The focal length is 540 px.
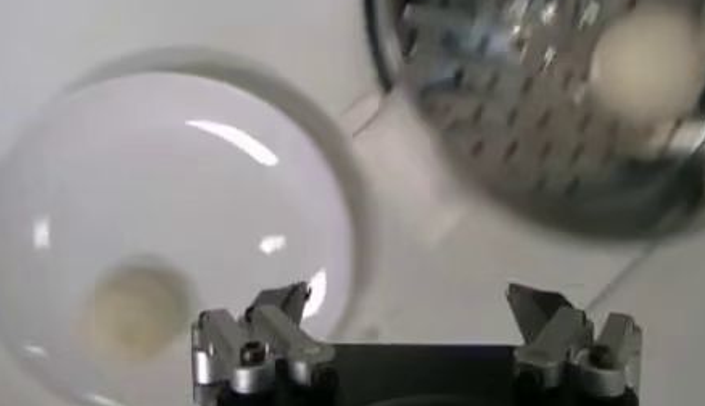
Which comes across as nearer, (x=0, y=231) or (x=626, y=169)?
(x=626, y=169)

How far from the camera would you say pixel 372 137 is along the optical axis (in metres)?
0.495

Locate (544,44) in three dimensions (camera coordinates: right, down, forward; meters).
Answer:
(0.128, -0.105, 0.341)

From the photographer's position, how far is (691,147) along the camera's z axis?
34.5cm

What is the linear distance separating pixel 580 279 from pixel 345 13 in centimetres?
36.1

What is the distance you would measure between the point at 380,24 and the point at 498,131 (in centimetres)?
10.5

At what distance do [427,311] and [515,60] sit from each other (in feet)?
0.925

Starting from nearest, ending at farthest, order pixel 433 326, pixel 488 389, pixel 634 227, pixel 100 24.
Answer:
1. pixel 488 389
2. pixel 634 227
3. pixel 100 24
4. pixel 433 326

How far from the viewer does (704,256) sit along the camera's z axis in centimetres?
55.8

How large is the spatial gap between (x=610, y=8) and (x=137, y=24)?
0.373 metres

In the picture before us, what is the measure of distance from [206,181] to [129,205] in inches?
2.72

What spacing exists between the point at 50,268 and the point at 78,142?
0.115 meters

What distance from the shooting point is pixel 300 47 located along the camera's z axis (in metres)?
0.473

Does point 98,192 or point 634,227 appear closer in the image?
point 634,227

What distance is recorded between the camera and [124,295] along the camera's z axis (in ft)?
1.603

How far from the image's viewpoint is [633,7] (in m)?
0.341

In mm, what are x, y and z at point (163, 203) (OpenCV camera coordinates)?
(-165, 0, 480)

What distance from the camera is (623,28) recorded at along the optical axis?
13.26 inches

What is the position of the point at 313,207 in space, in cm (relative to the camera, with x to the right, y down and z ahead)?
(-3.5, 0.3, 48.5)

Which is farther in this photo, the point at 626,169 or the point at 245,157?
the point at 245,157

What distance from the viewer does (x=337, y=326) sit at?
52.6 cm

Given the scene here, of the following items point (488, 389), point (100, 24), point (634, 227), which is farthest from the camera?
point (100, 24)

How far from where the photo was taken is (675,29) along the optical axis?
0.326 meters
